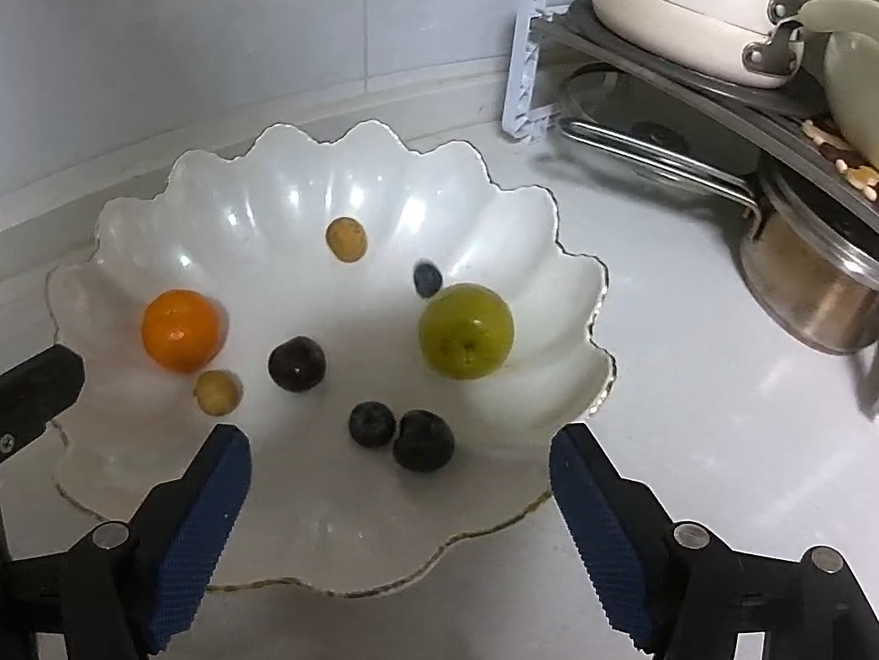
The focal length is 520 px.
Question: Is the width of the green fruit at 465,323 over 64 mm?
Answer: no

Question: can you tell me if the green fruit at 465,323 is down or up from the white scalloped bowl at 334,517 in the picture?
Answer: up

